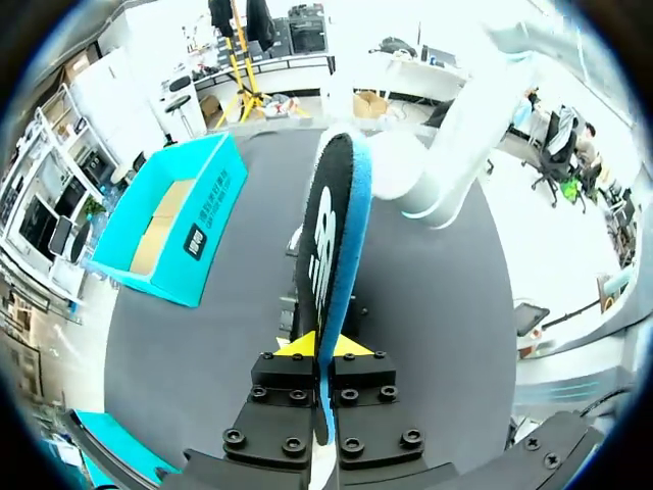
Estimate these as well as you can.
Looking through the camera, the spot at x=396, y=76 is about 196 centimetres away.
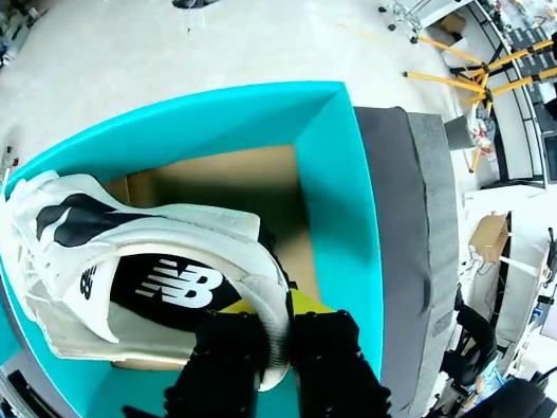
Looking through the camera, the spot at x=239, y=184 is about 25 centimetres away.
